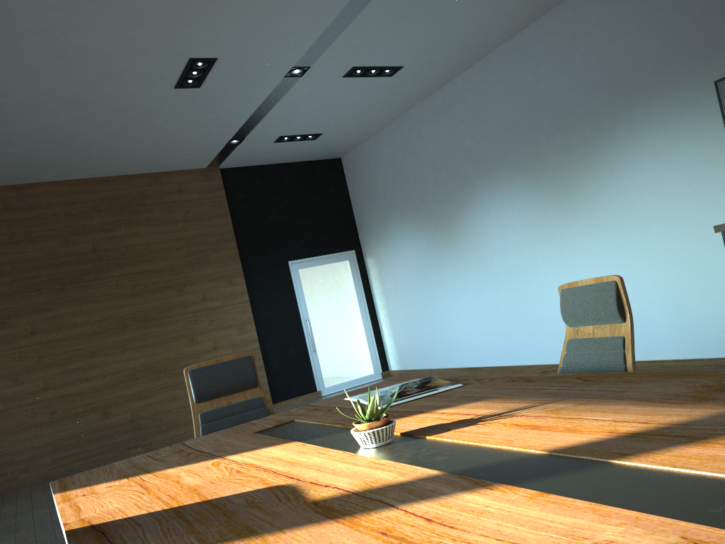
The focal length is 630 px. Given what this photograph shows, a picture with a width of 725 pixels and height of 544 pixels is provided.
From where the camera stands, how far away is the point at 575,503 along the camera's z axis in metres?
1.12

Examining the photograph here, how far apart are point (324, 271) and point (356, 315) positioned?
0.89 meters

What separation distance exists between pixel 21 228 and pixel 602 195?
6911 mm

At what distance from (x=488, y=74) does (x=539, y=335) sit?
3069 millimetres

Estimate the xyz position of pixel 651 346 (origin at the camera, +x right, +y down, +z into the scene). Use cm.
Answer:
(279, 44, 606)

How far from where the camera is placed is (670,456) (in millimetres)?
1253

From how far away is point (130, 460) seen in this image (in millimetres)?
2712

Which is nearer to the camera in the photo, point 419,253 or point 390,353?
point 419,253

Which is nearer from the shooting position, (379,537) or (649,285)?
(379,537)

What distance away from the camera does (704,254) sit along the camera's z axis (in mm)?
5430

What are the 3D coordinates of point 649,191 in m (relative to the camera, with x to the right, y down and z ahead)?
(2.64, -1.00, 5.76)

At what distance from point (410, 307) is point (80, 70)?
5603 millimetres

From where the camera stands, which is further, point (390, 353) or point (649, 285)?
point (390, 353)

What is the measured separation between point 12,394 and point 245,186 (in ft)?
14.0

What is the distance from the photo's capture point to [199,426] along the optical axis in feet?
10.9

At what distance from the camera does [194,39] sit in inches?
206

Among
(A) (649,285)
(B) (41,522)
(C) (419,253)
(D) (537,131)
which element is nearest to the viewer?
(B) (41,522)

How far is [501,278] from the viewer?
302 inches

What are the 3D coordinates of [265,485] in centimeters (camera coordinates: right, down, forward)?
(-27, 52, 175)

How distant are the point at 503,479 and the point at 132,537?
0.91 metres

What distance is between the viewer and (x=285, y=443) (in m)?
2.31

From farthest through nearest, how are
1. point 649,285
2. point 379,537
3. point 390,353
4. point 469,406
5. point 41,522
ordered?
point 390,353
point 649,285
point 41,522
point 469,406
point 379,537

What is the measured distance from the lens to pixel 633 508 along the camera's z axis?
105 centimetres
